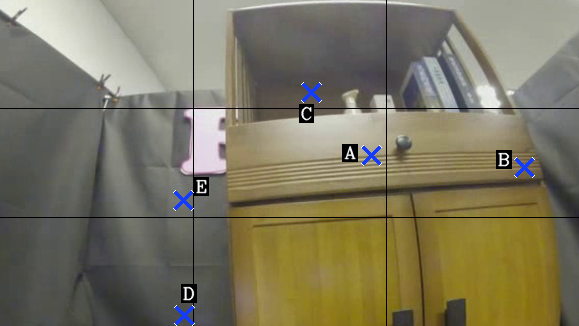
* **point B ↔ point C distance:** 70.1 centimetres
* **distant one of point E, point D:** Point E
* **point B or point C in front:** Point B
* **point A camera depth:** 54.4 centimetres
